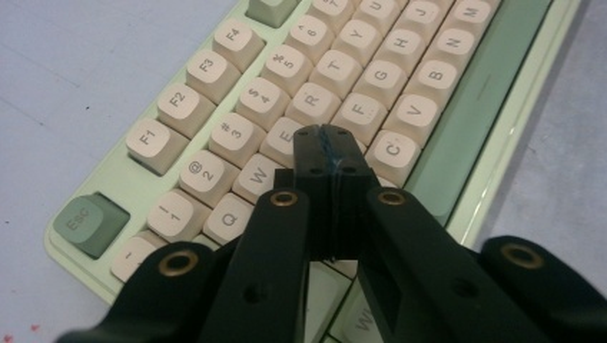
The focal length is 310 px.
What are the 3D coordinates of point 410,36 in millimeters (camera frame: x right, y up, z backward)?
(46, 57, -131)

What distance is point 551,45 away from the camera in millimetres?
132

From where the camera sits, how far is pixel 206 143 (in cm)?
12.6

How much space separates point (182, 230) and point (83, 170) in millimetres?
96

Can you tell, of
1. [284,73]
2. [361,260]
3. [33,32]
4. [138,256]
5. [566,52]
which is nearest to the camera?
[361,260]

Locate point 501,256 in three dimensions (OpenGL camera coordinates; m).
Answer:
(0.039, -0.017, -0.061)

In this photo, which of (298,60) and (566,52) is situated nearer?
(298,60)

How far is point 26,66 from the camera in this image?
0.660 feet

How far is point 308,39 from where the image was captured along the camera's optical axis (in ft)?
0.43

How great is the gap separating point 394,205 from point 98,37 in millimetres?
225

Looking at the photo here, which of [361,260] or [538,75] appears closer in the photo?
[361,260]

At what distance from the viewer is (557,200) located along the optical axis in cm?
12.7

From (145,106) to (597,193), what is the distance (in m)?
0.22

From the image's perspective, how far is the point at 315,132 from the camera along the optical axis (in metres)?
0.10

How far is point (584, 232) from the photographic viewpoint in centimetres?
12.1

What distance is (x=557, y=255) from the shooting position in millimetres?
120

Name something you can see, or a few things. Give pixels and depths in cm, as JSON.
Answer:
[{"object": "keyboard", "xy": [494, 92], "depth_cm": 11.8}, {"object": "keys", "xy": [358, 113], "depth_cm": 12.0}]
